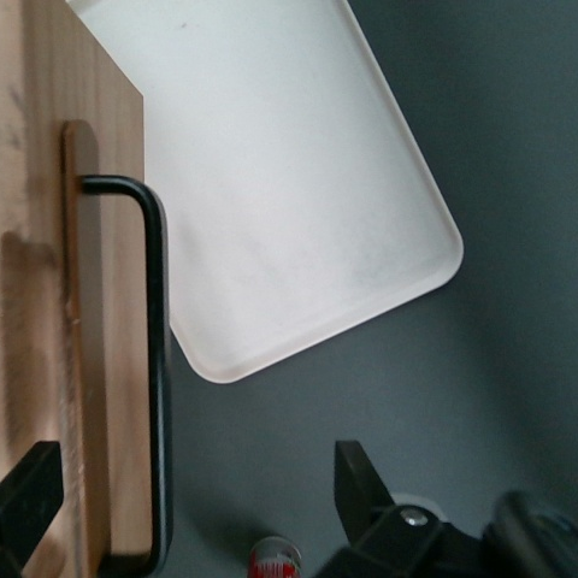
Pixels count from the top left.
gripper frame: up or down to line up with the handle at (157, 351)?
Up.
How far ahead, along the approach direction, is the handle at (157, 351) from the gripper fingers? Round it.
2 centimeters.
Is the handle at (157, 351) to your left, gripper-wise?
Yes.
